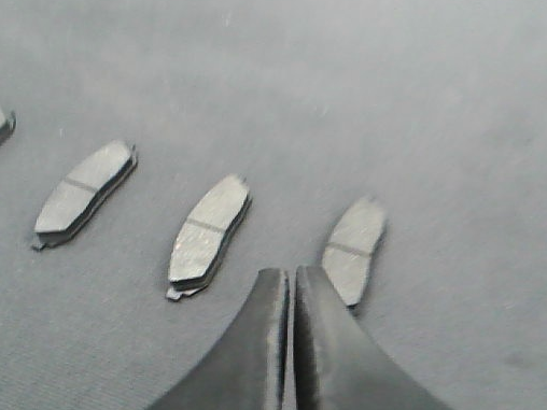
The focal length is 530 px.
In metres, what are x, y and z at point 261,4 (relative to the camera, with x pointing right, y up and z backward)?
(-0.015, 0.236, -0.616)

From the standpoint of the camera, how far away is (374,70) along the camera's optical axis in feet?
1.77

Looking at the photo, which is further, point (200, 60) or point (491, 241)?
point (200, 60)

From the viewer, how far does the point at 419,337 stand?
361mm

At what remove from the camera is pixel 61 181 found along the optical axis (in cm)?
44.6

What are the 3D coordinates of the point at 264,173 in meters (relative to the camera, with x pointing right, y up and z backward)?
(-0.008, 0.027, -0.451)

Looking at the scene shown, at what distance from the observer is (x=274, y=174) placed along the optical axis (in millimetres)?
450

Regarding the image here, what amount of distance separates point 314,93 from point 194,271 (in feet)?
0.76

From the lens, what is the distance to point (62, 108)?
0.50 meters

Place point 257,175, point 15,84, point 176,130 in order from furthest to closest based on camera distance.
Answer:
point 15,84
point 176,130
point 257,175

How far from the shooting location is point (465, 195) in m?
0.43

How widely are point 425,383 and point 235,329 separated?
0.925 feet

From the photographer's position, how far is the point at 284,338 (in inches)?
3.93

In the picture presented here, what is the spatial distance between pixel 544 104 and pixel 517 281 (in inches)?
8.39

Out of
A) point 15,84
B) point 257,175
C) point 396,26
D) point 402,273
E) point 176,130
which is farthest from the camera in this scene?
point 396,26

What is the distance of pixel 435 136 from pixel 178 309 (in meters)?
0.27

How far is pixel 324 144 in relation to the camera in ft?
1.55

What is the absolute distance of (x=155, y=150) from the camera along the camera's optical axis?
1.537 ft

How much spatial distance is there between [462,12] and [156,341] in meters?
0.50

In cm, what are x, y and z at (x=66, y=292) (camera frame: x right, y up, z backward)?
(-14.5, -6.1, -38.4)

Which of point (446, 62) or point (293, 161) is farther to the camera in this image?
point (446, 62)

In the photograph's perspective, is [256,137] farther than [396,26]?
No

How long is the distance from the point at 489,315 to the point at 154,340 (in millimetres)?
228
